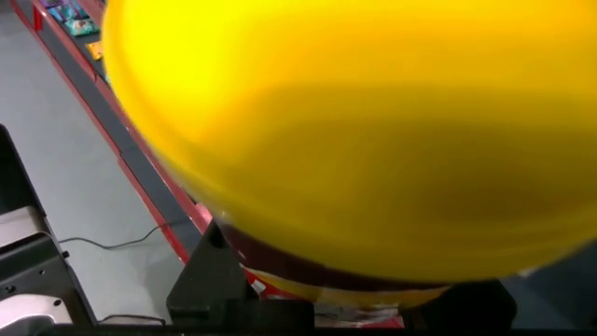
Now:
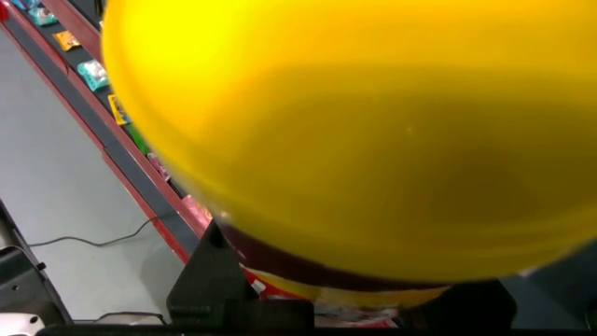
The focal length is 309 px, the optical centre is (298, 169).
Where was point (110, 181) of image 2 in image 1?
[123, 186]
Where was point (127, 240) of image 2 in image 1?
[134, 244]
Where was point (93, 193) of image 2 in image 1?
[106, 197]
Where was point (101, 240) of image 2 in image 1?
[109, 243]
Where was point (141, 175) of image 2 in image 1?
[154, 182]
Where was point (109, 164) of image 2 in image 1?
[124, 170]
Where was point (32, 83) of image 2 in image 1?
[58, 89]
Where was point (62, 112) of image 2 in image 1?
[84, 118]
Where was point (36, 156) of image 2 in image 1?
[56, 158]
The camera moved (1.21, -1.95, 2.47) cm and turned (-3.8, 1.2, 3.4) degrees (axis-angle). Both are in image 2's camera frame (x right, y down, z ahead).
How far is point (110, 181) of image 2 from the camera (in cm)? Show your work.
Same point in image 1: (123, 186)
Lens distortion: small
Corrected for the turn = (123, 186) rotated by (3.8, -1.2, -3.4) degrees = (116, 176)
Disparity in x = 116 - 110 = 6 px, too small to triangulate
Depth ≈ 130.3 cm
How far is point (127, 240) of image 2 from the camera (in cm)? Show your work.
Same point in image 1: (134, 244)
Lens distortion: small
Corrected for the turn = (134, 244) rotated by (3.8, -1.2, -3.4) degrees = (132, 233)
Disparity in y = 233 - 240 = -7 px, too small to triangulate
Depth ≈ 119.3 cm
